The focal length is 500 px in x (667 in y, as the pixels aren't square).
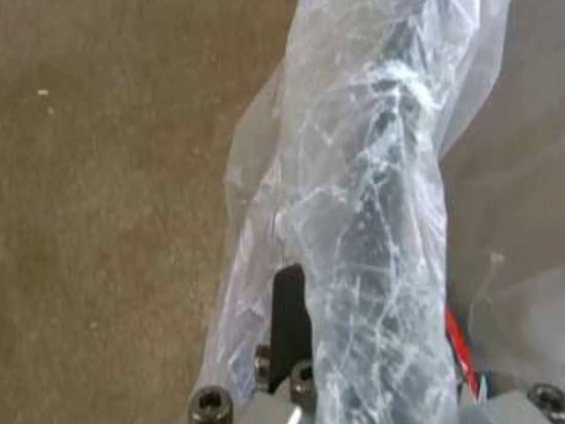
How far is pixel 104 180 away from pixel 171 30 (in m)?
0.207

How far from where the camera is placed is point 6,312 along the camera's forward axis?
50.9 centimetres

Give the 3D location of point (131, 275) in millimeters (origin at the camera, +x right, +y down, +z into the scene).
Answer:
(-163, 52, 544)

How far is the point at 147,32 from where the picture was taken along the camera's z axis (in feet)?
2.307

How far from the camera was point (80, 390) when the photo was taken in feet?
1.590

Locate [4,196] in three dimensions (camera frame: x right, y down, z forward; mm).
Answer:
(-308, -12, 565)

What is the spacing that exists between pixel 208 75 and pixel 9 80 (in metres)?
0.245

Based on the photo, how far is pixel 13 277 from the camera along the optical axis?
52.6 centimetres

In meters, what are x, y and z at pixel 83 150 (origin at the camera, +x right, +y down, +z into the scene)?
(-0.236, -0.054, 0.606)

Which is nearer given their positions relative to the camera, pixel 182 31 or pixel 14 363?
pixel 14 363

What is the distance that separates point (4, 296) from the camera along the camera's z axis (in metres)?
0.516

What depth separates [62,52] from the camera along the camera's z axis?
667mm

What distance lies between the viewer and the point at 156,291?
1.775 feet

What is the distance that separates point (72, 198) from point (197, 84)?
0.198m

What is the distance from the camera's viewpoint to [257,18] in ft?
2.453

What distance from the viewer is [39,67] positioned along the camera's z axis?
65.1cm

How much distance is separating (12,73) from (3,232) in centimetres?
17.8

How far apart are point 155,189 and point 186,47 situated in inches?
7.21

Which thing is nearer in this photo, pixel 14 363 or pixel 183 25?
pixel 14 363

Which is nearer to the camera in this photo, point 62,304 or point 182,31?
point 62,304

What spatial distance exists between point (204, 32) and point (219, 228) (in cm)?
24.5
